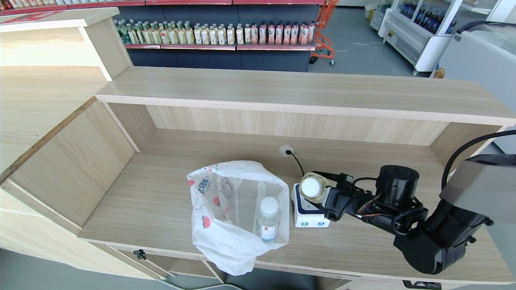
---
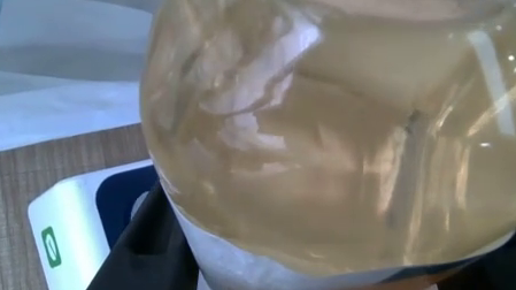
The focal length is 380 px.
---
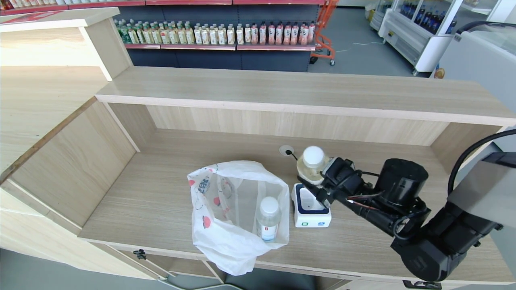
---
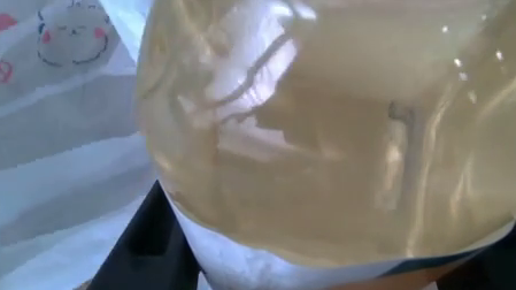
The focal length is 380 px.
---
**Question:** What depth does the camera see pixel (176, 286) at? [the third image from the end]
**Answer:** roughly 7.6 cm

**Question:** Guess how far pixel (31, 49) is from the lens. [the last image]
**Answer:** roughly 31.4 cm

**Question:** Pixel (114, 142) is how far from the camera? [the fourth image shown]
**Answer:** roughly 29.7 cm

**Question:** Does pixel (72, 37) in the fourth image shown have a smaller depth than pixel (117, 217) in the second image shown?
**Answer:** no

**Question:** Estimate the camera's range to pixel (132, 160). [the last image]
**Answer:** roughly 29.2 cm

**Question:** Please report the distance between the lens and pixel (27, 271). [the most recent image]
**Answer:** roughly 22.0 cm

